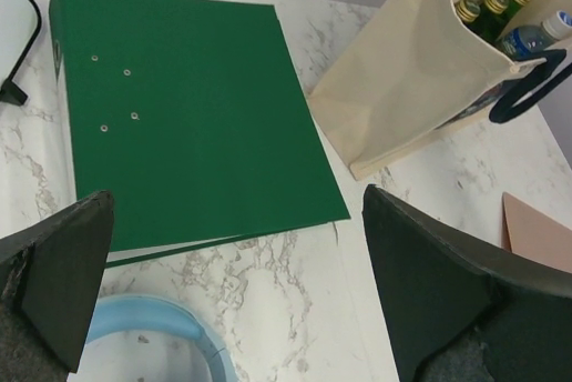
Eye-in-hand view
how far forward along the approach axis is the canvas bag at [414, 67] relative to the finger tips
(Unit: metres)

~0.271 m.

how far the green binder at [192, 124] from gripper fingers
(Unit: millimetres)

~316 mm.

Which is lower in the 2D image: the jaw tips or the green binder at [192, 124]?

The jaw tips.

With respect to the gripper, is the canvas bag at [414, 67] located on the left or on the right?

Right.

